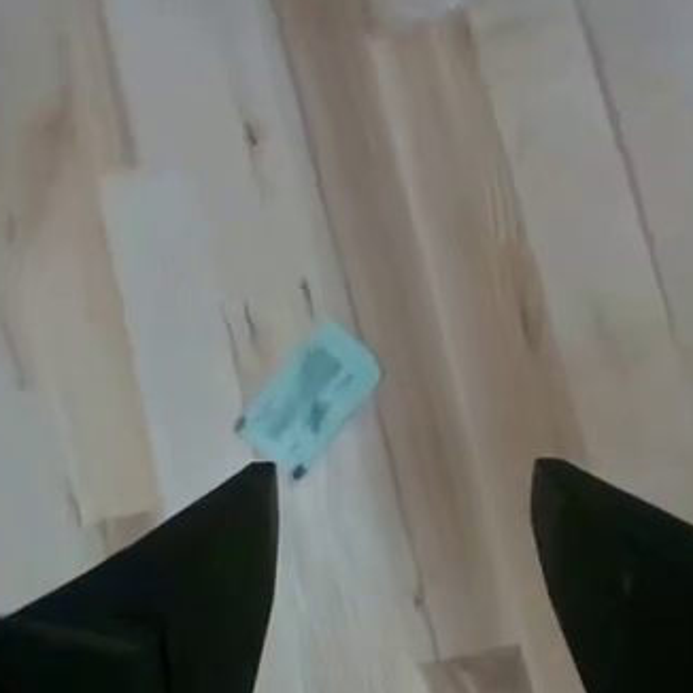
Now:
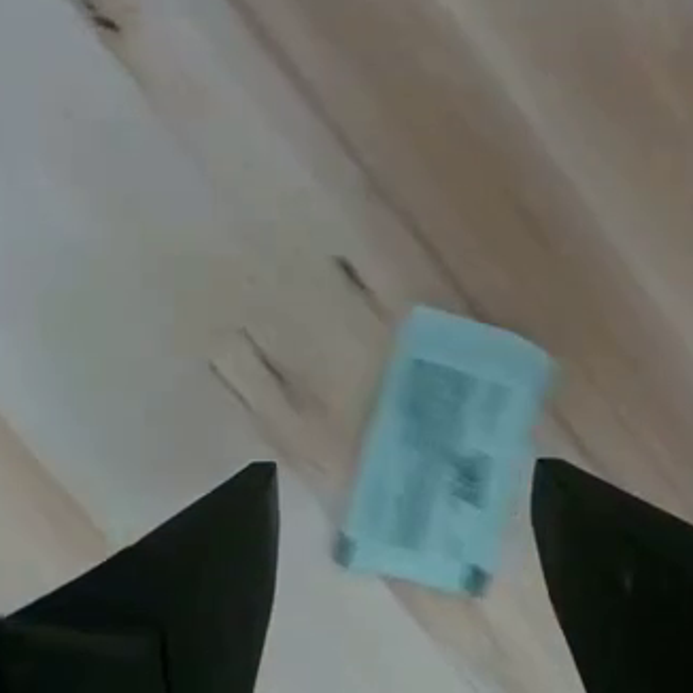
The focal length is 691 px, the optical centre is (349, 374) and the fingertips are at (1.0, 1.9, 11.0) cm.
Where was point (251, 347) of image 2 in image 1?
[244, 307]
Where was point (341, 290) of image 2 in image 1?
[298, 297]
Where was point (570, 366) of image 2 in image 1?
[392, 384]
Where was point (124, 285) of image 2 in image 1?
[204, 257]
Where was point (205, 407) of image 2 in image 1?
[212, 328]
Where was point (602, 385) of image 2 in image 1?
[403, 399]
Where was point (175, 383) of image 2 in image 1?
[204, 311]
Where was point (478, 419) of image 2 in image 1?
[334, 386]
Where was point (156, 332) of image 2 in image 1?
[207, 284]
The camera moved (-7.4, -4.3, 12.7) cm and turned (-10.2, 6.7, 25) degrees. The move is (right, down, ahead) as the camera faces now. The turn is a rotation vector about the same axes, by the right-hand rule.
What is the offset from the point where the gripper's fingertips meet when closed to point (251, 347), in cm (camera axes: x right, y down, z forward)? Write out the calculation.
Same point in image 1: (244, 307)
Lens distortion: small
With the camera's turn undone = (244, 307) rotated by (10.2, -6.7, -25) degrees = (111, 252)
Disparity in x = 111 - 251 = -140 px
Pixels from centre = 111 - 349 = -238 px
Depth = (focal length * move right - pixels from centre * move ahead) / disparity = (691 * (-7.4) - (-238) * 12.7) / (-140) = (-5113.4 - (-3022.6)) / (-140) = -2090.8 / (-140) = 14.9 cm
Right of the camera = (x - centre x) * depth / focal length = (251 - 349) * 14.9 / 691 = -2.1 cm
Down from the camera = (y - centre y) * depth / focal length = (347 - 374) * 14.9 / 691 = -0.6 cm
Offset = (right, down, depth) - fingertips = (-2.1, -0.6, 14.9) - (1.0, 1.9, 11.0) = (-3.1, -2.5, 3.9) cm
Would the fingertips close on that exact spot? no
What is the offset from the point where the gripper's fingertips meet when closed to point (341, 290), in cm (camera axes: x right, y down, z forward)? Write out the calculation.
Same point in image 1: (298, 297)
Lens distortion: small
With the camera's turn undone = (298, 297) rotated by (10.2, -6.7, -25) degrees = (158, 219)
Disparity in x = 158 - 341 = -183 px
Pixels from centre = 158 - 349 = -191 px
Depth = (focal length * move right - pixels from centre * move ahead) / disparity = (691 * (-7.4) - (-191) * 12.7) / (-183) = (-5113.4 - (-2425.7)) / (-183) = -2687.7 / (-183) = 14.7 cm
Right of the camera = (x - centre x) * depth / focal length = (341 - 349) * 14.7 / 691 = -0.2 cm
Down from the camera = (y - centre y) * depth / focal length = (290 - 374) * 14.7 / 691 = -1.8 cm
Offset = (right, down, depth) - fingertips = (-0.2, -1.8, 14.7) - (1.0, 1.9, 11.0) = (-1.2, -3.7, 3.7) cm
Would the fingertips close on that exact spot? no
